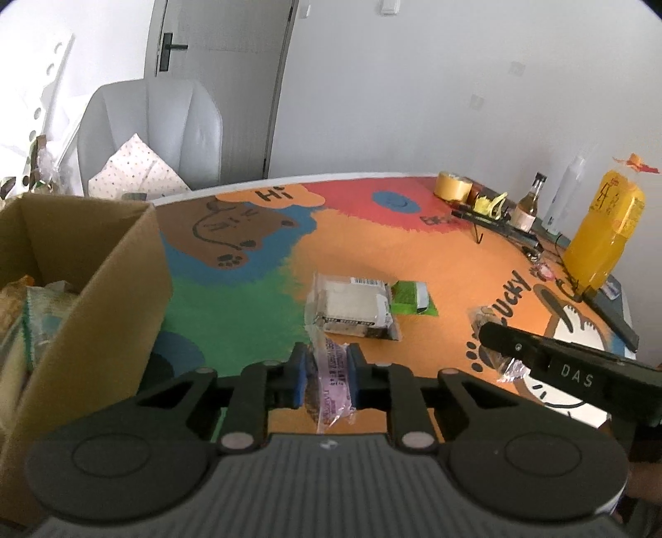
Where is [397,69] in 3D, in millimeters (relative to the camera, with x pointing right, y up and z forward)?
(293, 877, 1064)

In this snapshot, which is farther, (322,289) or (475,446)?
(322,289)

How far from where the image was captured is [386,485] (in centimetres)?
4.6

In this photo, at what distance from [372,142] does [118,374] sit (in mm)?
1376

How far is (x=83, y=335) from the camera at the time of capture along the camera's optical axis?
0.105 metres

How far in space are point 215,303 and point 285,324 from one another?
6.7 centimetres

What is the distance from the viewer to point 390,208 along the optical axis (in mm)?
515

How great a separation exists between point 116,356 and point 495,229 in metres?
0.624

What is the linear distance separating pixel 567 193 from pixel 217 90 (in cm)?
183.2

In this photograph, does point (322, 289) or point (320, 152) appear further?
point (320, 152)

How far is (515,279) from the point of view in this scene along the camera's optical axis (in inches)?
16.41

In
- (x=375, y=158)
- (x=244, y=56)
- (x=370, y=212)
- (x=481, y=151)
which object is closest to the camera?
(x=370, y=212)

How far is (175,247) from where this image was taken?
31.8 centimetres

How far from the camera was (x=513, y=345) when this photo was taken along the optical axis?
0.165 m

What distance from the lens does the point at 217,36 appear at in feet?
4.233

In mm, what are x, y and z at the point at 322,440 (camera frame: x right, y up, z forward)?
(-1, -35, 60)

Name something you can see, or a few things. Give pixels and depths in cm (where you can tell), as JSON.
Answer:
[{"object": "mat", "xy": [414, 248], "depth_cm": 41.9}, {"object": "white wafer pack", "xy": [353, 308], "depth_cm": 25.9}, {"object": "green packet", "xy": [411, 296], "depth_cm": 28.3}, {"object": "cardboard box", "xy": [103, 265]}, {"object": "purple snack pouch", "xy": [331, 385], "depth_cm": 13.2}]

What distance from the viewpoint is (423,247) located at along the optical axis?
1.403ft
